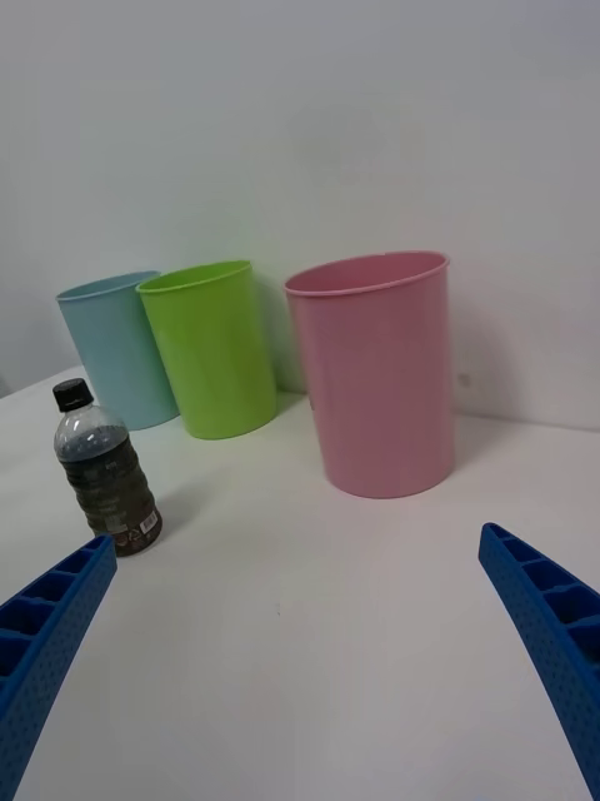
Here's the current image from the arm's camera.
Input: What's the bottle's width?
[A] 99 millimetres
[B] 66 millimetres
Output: [B]
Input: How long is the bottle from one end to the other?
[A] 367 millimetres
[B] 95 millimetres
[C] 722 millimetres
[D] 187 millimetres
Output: [D]
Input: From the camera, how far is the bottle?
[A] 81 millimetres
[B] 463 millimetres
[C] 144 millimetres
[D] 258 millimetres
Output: [B]
